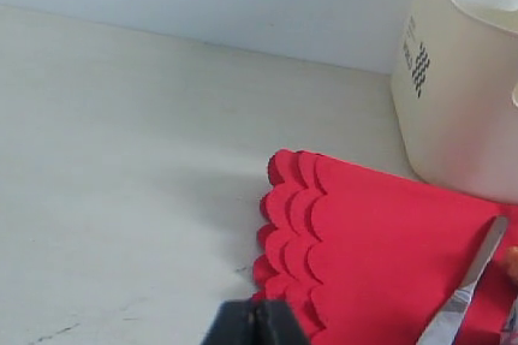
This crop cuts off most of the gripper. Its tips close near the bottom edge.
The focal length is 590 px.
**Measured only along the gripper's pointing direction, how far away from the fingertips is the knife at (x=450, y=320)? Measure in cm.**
21.2 cm

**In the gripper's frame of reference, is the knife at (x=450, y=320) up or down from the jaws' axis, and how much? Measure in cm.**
down 13.3 cm

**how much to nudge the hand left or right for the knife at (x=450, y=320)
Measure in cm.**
right 11.8 cm

